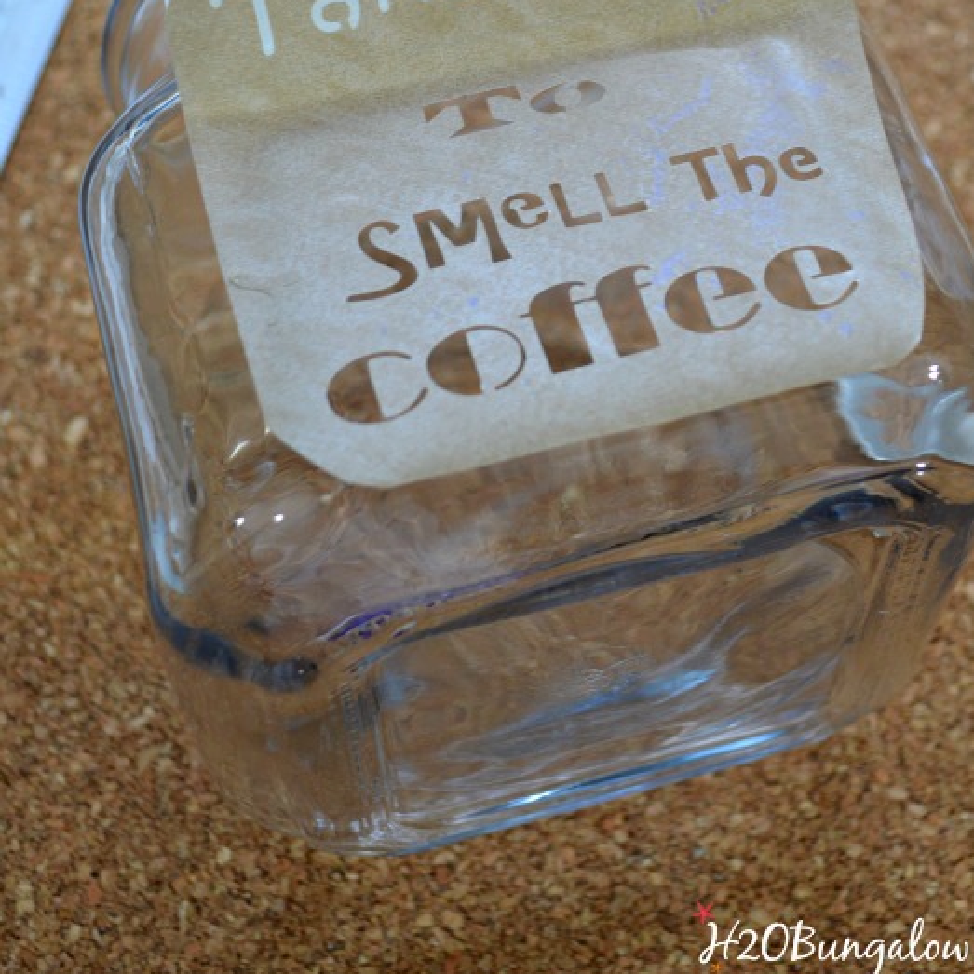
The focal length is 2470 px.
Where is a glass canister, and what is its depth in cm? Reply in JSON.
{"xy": [529, 546], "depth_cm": 35.1}
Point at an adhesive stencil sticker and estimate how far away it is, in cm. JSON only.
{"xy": [537, 146], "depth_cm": 34.5}
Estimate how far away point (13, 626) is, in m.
0.44
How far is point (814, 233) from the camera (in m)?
0.34
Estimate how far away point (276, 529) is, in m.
0.35
